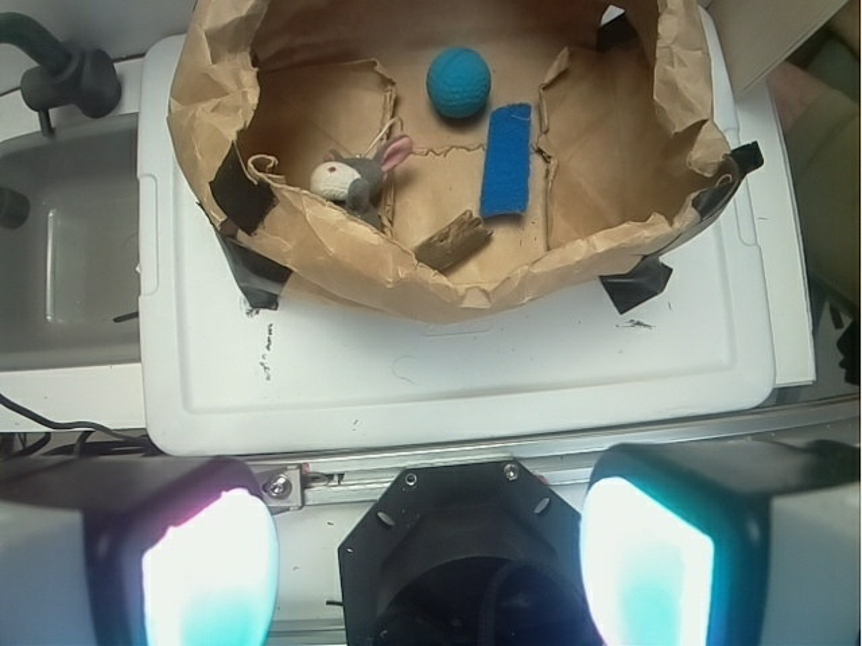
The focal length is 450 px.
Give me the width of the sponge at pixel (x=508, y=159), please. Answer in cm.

2.8 cm

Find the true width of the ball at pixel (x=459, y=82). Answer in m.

0.040 m

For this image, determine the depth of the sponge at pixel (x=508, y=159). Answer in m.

0.271 m

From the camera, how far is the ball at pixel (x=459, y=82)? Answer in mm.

264 mm

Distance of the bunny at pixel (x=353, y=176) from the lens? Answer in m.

0.243 m

